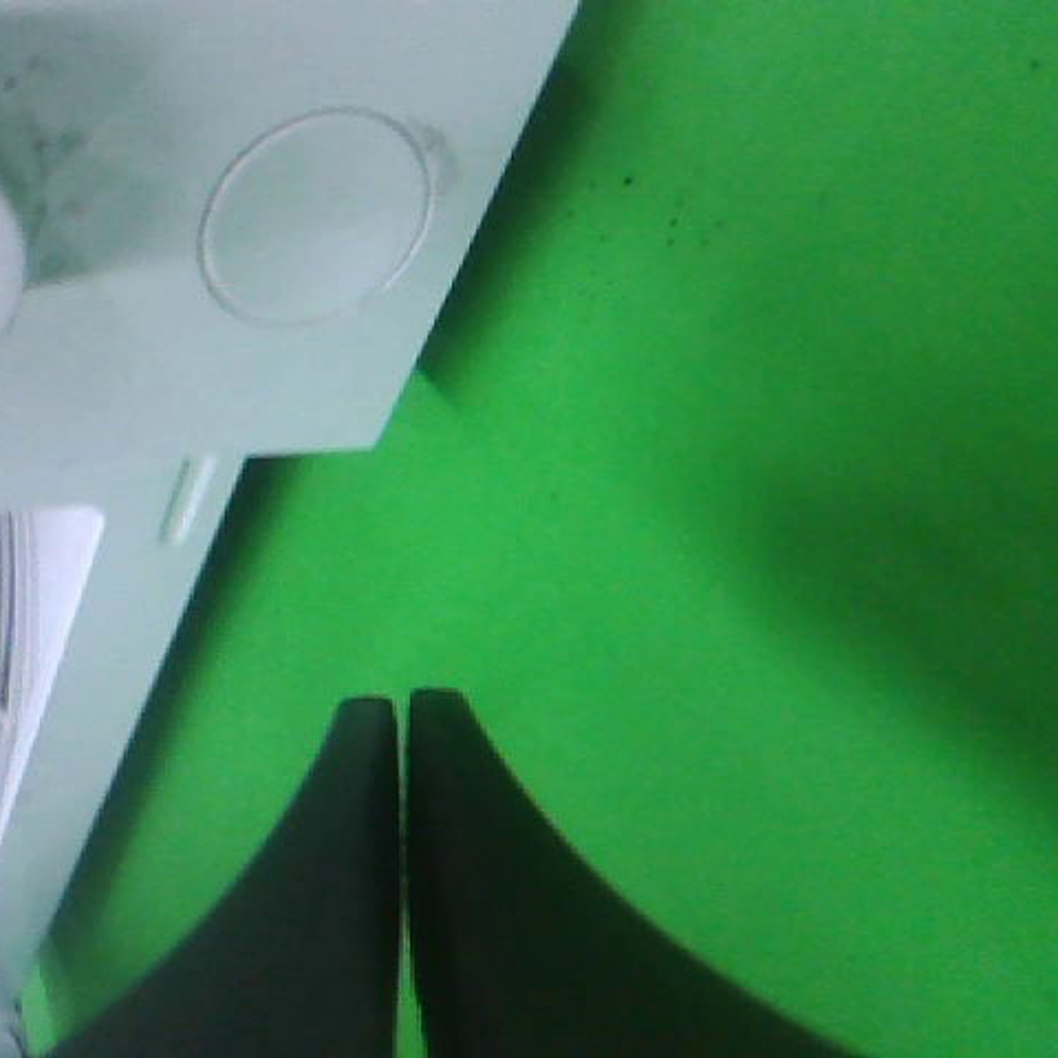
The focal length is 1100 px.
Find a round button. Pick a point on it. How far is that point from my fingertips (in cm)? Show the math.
Where the fingertips would meet: pixel (377, 775), depth ≈ 12.0 cm
Round button: pixel (318, 219), depth ≈ 13.6 cm
Ahead = object depth - fingertip depth = 13.6 - 12.0 = 1.6 cm
Right of the fingertips ≈ -0.7 cm
Down from the fingertips ≈ -6.5 cm
Distance = √(ahead² + right² + down²) = √(1.6² + (-0.7)² + (-6.5)²) = 6.7 cm
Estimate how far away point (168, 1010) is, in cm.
6.4
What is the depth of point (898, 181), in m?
0.125
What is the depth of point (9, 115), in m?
0.113
